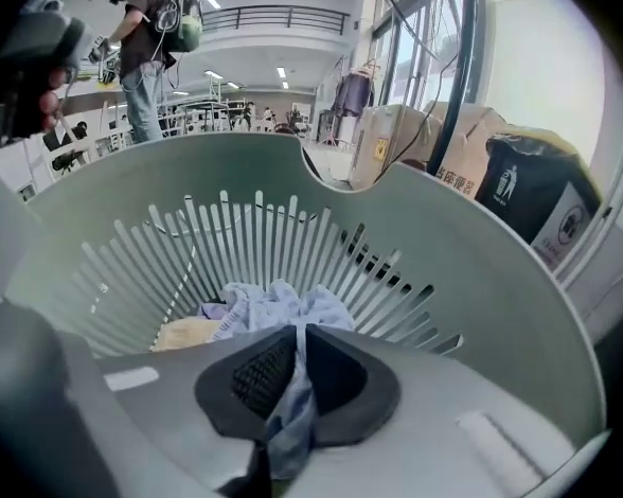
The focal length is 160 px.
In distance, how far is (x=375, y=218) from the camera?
13.5cm

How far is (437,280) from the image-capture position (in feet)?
0.328

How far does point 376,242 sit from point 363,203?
3.6 cm

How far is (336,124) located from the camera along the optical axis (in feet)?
8.828

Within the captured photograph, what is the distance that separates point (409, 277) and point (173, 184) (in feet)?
0.793

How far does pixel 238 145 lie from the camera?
0.131m

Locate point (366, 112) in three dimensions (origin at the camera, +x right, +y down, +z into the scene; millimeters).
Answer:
(315, -748, 712)

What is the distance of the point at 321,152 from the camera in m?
1.920

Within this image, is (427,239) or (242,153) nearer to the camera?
(427,239)

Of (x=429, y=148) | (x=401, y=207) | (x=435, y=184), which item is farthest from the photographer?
(x=429, y=148)

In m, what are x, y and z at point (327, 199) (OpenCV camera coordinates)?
(0.017, -0.051, 0.163)

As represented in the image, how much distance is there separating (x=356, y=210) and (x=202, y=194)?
163 millimetres

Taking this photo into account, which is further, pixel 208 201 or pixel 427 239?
pixel 208 201

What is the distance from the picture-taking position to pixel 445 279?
0.310ft

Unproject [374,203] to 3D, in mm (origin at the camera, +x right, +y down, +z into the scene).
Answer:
(55, -39, 132)

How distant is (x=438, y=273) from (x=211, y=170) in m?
0.220

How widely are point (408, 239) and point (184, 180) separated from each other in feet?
0.714

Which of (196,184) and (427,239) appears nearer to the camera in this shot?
(427,239)

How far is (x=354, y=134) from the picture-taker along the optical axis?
279.2 cm

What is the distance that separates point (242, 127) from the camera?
3.055m

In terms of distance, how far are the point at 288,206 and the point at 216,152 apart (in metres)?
0.095

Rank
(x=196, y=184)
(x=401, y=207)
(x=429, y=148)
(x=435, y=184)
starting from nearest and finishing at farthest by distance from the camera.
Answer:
(x=435, y=184)
(x=401, y=207)
(x=196, y=184)
(x=429, y=148)

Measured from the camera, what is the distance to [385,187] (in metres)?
0.121
